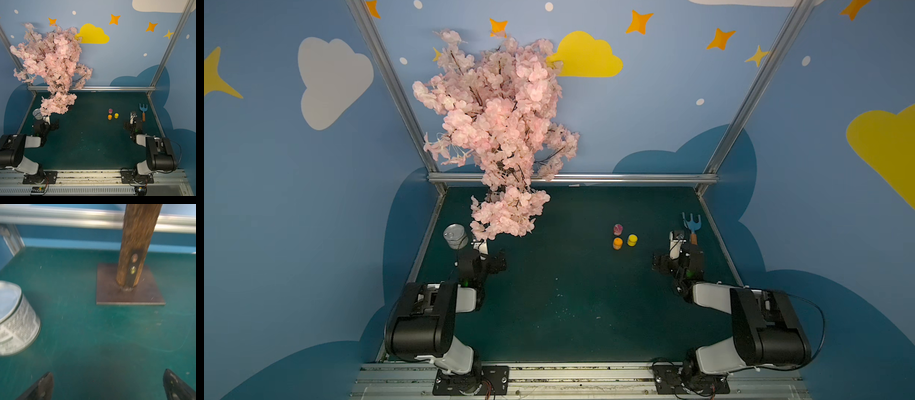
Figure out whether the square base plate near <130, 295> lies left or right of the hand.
right
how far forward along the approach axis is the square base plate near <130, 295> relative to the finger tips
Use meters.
0.152 m
